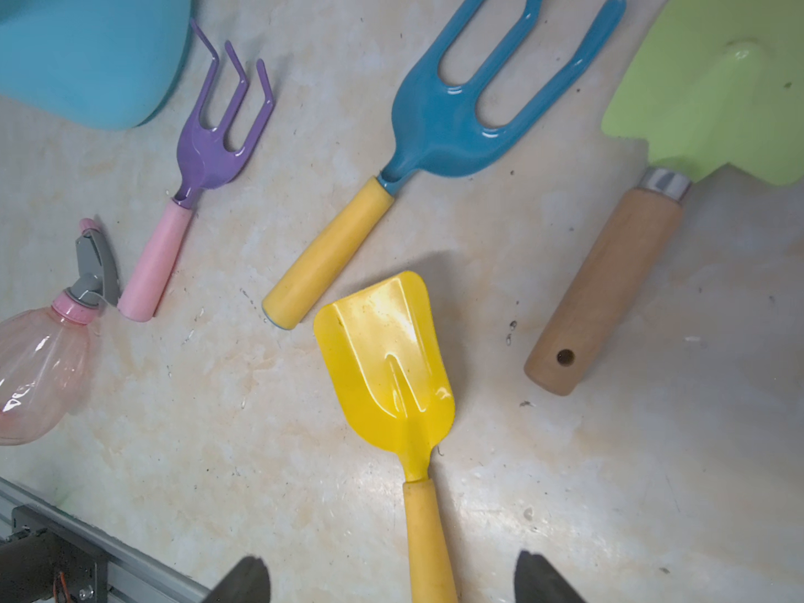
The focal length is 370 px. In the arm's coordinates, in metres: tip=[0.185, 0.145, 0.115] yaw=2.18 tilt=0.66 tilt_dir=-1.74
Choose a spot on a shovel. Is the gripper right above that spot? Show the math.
Shovel: pixel (747, 77)
Where the gripper would land: (495, 452)
Error right in the image ≈ 0.090 m
Error up in the image ≈ 0.140 m
Image right, in the arm's axes = (cos(yaw), sin(yaw)) = (cos(2.18), sin(2.18)) = (-0.572, 0.820)
Image up, in the arm's axes = (-sin(yaw), cos(yaw)) = (-0.820, -0.572)
Move = error right × image right + error up × image up = 0.090 × (-0.572, 0.820) + 0.140 × (-0.820, -0.572) = (-0.166, -0.006) m
Goal = tip + move = (0.185, 0.145) + (-0.166, -0.006) = (0.019, 0.139) m
Distance to move = √((-0.166)² + (-0.006)²) = 0.166 m
Lined up (within 0.02 m)? 0.166 ≥ 0.02, so no
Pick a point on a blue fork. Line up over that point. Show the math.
Blue fork: pixel (446, 144)
Where the gripper would land: (495, 452)
Error right in the image ≈ -0.022 m
Error up in the image ≈ 0.145 m
Image right, in the arm's axes = (cos(yaw), sin(yaw)) = (cos(2.18), sin(2.18)) = (-0.572, 0.820)
Image up, in the arm's axes = (-sin(yaw), cos(yaw)) = (-0.820, -0.572)
Move = error right × image right + error up × image up = -0.022 × (-0.572, 0.820) + 0.145 × (-0.820, -0.572) = (-0.106, -0.101) m
Goal = tip + move = (0.185, 0.145) + (-0.106, -0.101) = (0.079, 0.044) m
Distance to move = √((-0.106)² + (-0.101)²) = 0.146 m
Lined up before moving (within 0.02 m)? 0.146 ≥ 0.02, so no
